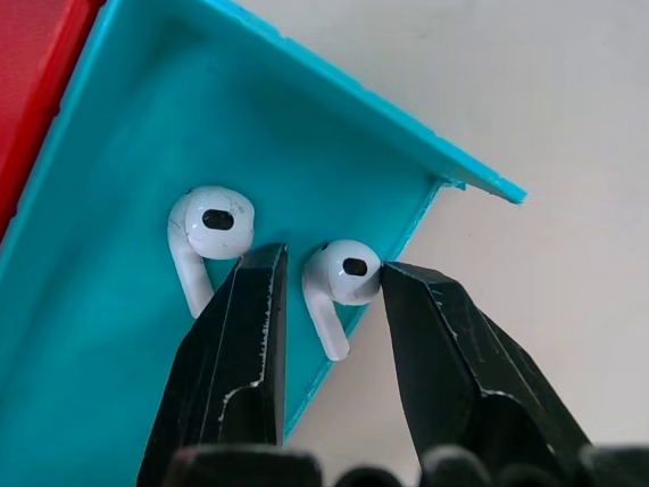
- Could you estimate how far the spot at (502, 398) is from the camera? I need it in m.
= 0.062
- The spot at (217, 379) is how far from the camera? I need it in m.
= 0.060
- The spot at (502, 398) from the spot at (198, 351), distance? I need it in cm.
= 4.3
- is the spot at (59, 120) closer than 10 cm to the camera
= Yes
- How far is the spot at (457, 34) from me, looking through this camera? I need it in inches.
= 4.5
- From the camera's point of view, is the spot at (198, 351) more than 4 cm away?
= Yes
